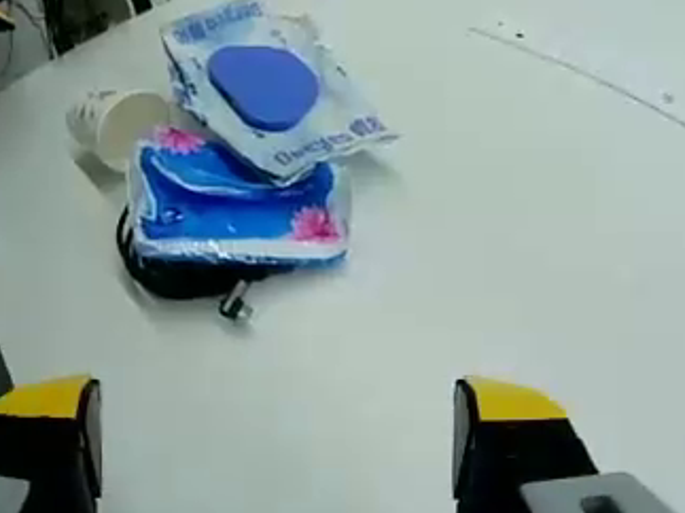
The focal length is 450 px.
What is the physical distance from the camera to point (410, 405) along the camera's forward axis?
22.7 cm

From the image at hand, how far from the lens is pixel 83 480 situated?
2.82 inches

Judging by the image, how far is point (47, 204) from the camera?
0.327m

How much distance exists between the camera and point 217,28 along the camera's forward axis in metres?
0.353

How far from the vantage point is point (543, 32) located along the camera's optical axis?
46.6 cm

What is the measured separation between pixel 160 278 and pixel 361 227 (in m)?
0.136

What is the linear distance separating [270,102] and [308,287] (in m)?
0.143

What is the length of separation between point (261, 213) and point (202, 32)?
0.655 ft

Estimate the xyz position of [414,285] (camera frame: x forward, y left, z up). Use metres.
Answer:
(0.272, -0.044, -0.018)

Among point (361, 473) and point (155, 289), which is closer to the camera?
point (361, 473)

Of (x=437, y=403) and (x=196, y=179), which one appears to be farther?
(x=196, y=179)

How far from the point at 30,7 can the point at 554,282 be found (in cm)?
193.0

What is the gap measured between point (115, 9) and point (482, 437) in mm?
2146

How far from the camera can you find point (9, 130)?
407 millimetres

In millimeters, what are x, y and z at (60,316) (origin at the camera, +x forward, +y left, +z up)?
(261, 189, -49)

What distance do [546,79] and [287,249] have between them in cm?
32.8

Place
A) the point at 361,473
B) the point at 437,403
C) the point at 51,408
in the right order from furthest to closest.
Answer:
the point at 437,403 > the point at 361,473 > the point at 51,408

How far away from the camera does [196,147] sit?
29.9 cm

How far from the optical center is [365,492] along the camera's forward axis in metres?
0.200

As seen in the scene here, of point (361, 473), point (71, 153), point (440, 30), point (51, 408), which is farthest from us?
point (440, 30)

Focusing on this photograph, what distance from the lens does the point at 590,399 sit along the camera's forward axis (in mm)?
217

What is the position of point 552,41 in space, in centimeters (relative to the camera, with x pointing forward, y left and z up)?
(45.4, -26.6, 24.4)

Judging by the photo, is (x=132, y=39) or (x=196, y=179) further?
(x=132, y=39)
